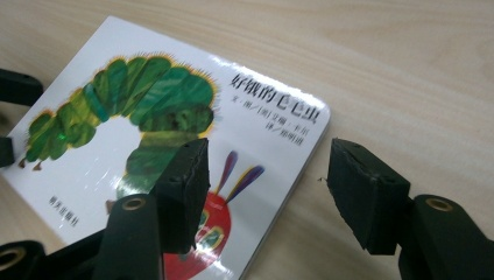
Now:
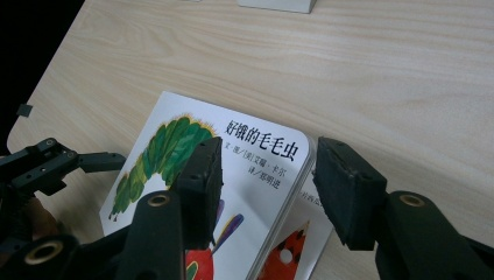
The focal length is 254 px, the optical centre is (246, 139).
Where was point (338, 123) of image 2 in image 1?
[309, 49]
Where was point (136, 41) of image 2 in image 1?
out of view
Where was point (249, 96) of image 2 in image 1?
[210, 25]
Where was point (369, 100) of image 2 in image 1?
[343, 28]
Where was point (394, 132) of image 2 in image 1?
[368, 57]
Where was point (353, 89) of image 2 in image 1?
[326, 18]
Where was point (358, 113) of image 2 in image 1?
[330, 40]
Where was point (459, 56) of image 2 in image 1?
out of view
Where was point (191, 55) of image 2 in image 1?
out of view
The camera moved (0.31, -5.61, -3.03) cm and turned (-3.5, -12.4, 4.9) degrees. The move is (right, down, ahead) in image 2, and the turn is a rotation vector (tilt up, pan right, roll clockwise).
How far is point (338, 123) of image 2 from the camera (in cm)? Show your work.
Same point in image 1: (309, 49)
Lens distortion: small
Without the rotation = (309, 49) rotated by (3.5, 12.4, -4.9) degrees = (364, 15)
Shift in y = 15 − 123 = -108 px
Pixels from centre = 15 − 139 = -124 px
Depth = (focal length × move down − pixels from centre × move ahead) / shift = (254 × (-5.61) − (-124) × (-3.03)) / (-108) = (-1424.94 − 375.72) / (-108) = -1800.66 / (-108) = 16.7 cm
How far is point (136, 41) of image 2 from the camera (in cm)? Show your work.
Same point in image 1: out of view, so can't triangulate
Depth ≈ 31.7 cm
